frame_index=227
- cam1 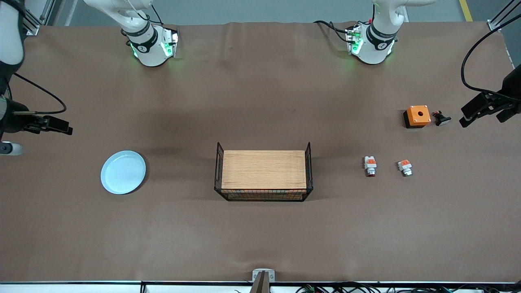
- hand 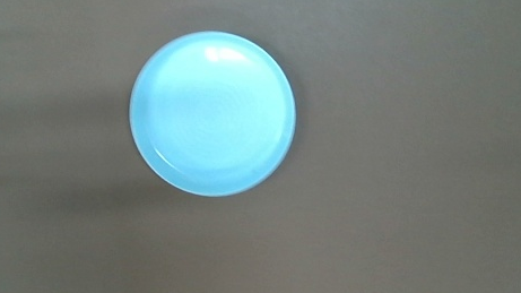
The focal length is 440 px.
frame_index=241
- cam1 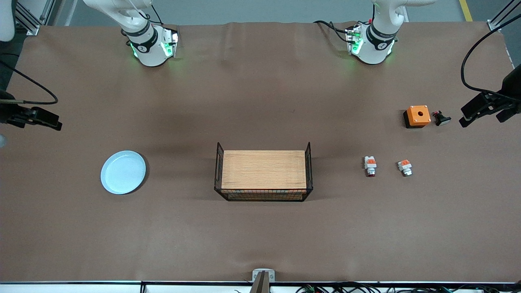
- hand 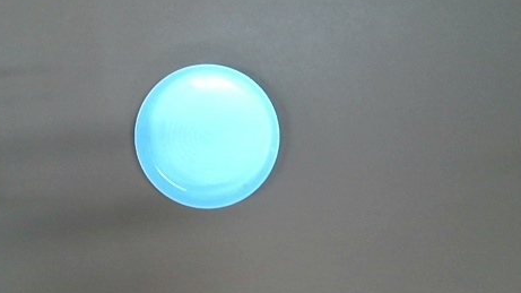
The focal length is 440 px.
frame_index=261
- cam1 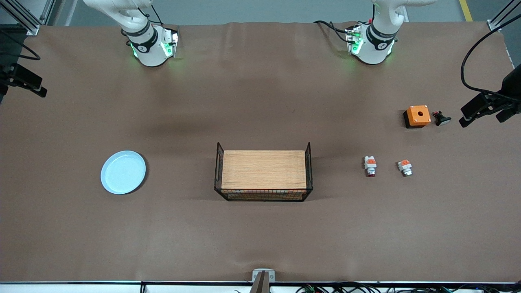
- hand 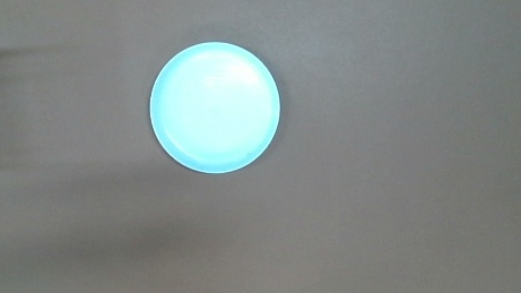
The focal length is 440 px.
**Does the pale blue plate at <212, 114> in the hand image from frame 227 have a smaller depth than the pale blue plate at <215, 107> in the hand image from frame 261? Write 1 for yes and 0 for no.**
1

